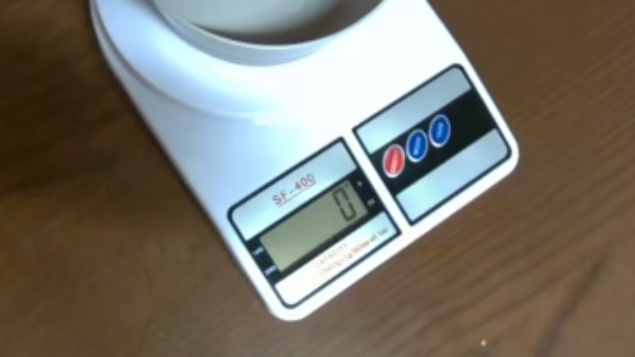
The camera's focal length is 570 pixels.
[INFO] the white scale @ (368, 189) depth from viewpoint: 28.0 cm.
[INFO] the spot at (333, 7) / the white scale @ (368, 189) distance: 8.5 cm.
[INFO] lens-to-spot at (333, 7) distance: 26.7 cm.
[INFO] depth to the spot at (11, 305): 24.9 cm.
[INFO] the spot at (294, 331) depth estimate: 27.6 cm.
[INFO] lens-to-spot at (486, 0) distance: 33.9 cm.
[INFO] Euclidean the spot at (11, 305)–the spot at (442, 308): 21.0 cm.
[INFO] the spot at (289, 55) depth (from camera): 23.1 cm.
